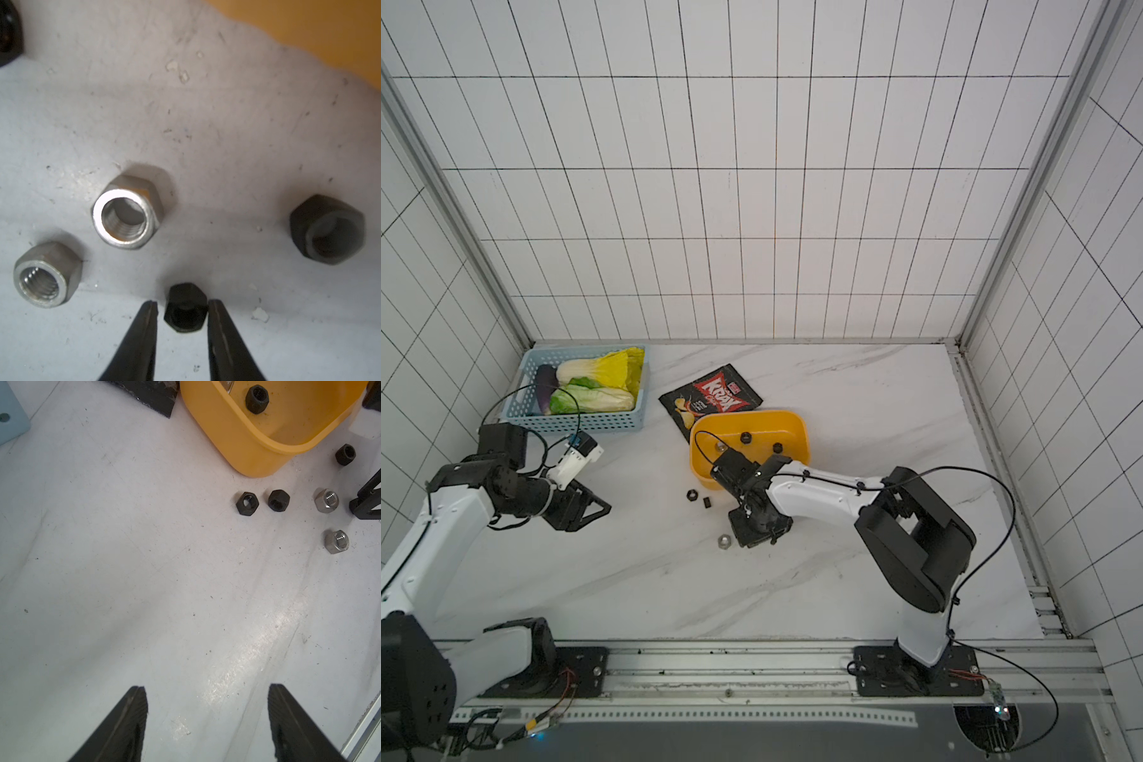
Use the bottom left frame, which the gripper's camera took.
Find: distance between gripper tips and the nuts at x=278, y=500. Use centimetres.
20.1
